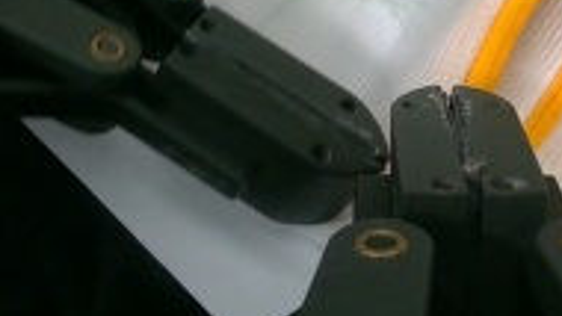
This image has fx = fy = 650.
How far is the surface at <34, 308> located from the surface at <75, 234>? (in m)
0.027 m
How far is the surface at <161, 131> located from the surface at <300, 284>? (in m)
0.039 m
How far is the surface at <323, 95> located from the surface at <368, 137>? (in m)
0.013 m
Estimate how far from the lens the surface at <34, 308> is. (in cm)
23.7 cm
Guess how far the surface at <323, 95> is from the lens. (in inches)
4.3 in
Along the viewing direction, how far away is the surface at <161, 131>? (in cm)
11.0 cm
